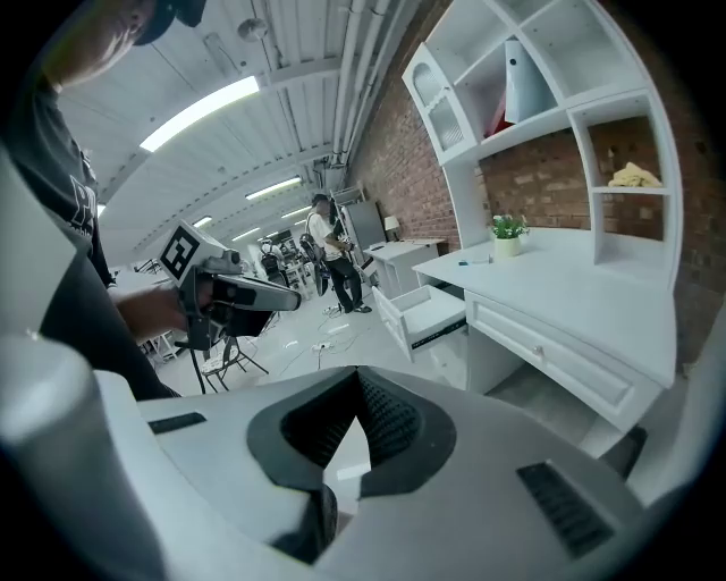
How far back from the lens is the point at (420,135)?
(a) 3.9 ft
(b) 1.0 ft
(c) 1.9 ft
(a) 3.9 ft
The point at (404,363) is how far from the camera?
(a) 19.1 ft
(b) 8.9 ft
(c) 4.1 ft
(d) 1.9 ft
(c) 4.1 ft
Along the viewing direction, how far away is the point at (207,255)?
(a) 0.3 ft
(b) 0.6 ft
(b) 0.6 ft
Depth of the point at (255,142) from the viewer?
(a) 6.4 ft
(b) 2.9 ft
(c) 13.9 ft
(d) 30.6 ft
(a) 6.4 ft
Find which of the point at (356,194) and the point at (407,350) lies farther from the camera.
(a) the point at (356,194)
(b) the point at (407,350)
(a) the point at (356,194)
